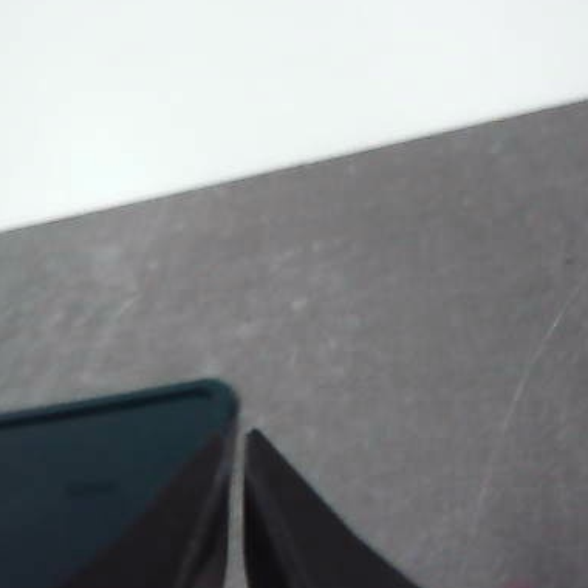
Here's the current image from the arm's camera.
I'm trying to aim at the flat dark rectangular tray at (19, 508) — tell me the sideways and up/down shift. 125 millimeters to the left, 198 millimeters down
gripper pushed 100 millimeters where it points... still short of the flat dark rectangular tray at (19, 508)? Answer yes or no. yes
